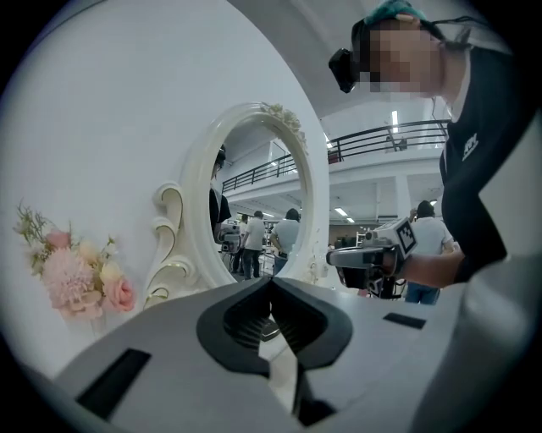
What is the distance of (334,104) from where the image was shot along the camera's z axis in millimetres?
2809

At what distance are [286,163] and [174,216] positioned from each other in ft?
14.503

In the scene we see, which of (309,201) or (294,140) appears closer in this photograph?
(294,140)

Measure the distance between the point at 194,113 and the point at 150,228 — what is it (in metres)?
0.250

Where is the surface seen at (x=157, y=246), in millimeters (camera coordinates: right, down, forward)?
(-189, 52, 175)

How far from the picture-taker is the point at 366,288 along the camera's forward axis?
0.696 ft

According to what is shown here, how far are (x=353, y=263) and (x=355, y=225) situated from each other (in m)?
5.967

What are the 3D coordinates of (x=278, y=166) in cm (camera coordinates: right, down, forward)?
(33.7, -175.1, 429.6)

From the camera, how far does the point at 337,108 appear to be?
2.843 meters

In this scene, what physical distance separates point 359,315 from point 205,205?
0.250m

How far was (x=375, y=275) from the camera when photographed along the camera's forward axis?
198 mm

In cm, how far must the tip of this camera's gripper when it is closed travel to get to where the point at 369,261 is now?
18.3

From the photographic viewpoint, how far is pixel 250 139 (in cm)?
36.6

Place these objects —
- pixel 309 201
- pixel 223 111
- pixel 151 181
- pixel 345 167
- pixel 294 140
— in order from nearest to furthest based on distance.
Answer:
pixel 151 181, pixel 223 111, pixel 294 140, pixel 309 201, pixel 345 167

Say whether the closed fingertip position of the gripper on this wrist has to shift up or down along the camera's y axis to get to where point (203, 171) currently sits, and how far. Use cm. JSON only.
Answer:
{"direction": "up", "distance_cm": 13.8}

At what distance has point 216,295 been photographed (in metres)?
0.070

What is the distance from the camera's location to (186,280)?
0.199m

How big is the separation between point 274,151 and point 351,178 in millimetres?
2982

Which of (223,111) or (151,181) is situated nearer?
(151,181)

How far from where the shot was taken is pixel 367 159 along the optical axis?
2143mm

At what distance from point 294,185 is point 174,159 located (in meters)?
3.572

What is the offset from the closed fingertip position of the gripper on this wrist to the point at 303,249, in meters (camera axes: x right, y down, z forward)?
(0.143, 0.089, 0.422)

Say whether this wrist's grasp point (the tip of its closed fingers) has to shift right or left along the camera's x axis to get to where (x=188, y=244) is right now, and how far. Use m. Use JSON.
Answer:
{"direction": "left", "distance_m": 0.149}

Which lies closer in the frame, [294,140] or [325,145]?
[294,140]

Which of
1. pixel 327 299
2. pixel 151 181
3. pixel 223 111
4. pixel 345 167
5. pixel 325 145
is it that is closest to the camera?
pixel 327 299

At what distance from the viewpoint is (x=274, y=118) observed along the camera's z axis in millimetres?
387

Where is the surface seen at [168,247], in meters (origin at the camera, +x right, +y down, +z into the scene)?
(-0.171, 0.053, 0.183)
